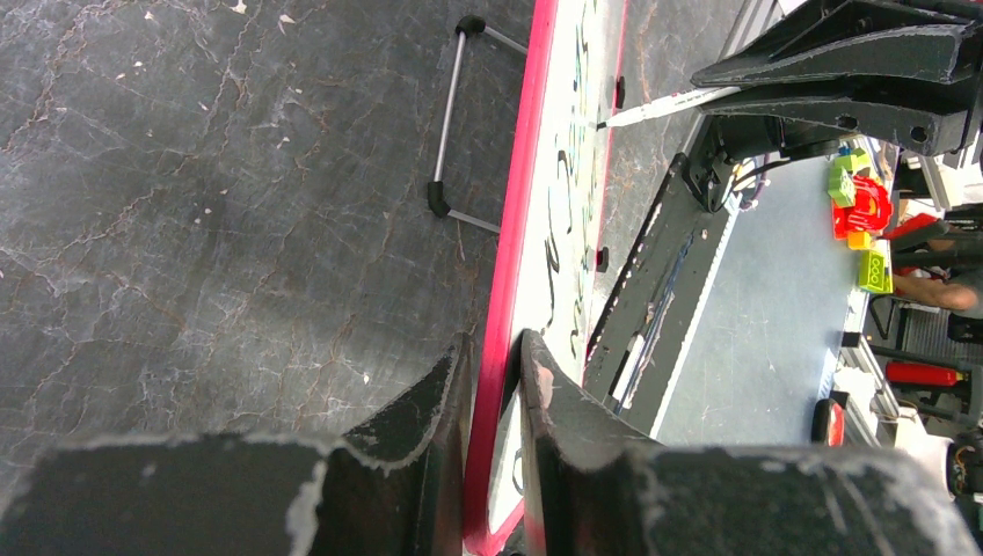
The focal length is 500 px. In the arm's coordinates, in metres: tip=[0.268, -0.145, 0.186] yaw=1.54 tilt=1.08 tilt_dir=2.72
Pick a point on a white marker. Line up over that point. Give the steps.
White marker: pixel (681, 101)
Where the gripper would land: (316, 329)
Gap right in the picture: about 0.162 m
Gap up in the picture: about 0.130 m
Picture right, in the arm's axes = (cos(yaw), sin(yaw)) = (cos(1.54), sin(1.54)) = (0.031, 1.000)
Picture up, in the arm's axes = (-sin(yaw), cos(yaw)) = (-1.000, 0.031)
Move = gap right * picture right + gap up * picture up = 0.162 * (0.031, 1.000) + 0.130 * (-1.000, 0.031) = (-0.125, 0.166) m
Goal = tip + move = (0.268, -0.145) + (-0.125, 0.166) = (0.143, 0.021) m
Distance to move = sqrt((-0.125)^2 + 0.166^2) = 0.208 m
Lined up before moving (within 0.02 m)? 0.208 >= 0.02, so no
